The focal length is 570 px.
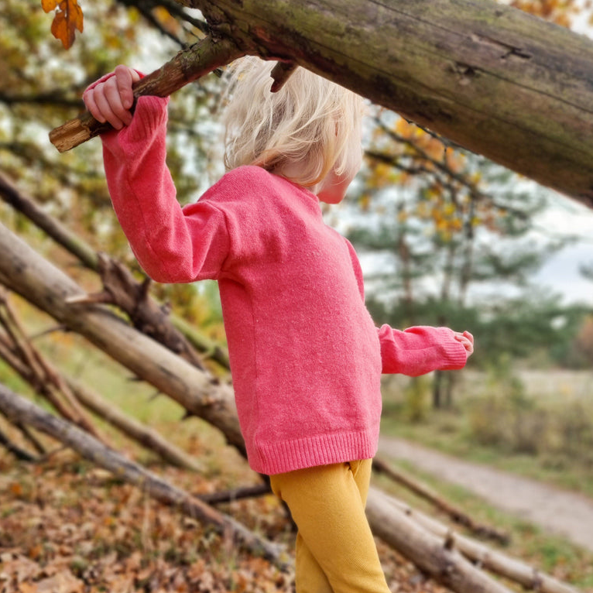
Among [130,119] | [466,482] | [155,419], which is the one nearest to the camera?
[130,119]

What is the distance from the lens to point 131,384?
11.4 meters

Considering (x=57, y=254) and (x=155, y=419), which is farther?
(x=57, y=254)

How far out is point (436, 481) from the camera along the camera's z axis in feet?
33.2

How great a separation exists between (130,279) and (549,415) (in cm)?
1109

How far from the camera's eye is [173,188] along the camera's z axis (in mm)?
1361

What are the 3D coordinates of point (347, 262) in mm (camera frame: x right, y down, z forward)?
(160, -105, 1787)

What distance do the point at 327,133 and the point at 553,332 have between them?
16990 millimetres

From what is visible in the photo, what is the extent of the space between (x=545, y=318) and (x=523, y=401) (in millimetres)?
4355

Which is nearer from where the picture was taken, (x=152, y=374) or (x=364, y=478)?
(x=364, y=478)

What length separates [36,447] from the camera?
4.71 meters

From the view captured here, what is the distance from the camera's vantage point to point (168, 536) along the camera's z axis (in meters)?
3.32

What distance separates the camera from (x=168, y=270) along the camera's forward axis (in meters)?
1.37

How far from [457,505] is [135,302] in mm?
6812

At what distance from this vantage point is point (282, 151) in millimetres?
1706

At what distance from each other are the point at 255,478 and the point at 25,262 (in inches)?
130

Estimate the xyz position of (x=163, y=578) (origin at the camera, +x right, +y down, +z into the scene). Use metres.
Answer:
(-0.67, 1.42, 2.92)

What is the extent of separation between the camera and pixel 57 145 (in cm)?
128

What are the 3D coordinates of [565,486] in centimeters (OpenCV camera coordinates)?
(451, 319, 963)

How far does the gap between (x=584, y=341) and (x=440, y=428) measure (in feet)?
37.8

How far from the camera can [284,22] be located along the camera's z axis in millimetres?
1039

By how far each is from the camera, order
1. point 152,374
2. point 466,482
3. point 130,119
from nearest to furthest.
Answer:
point 130,119, point 152,374, point 466,482

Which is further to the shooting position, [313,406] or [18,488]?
[18,488]
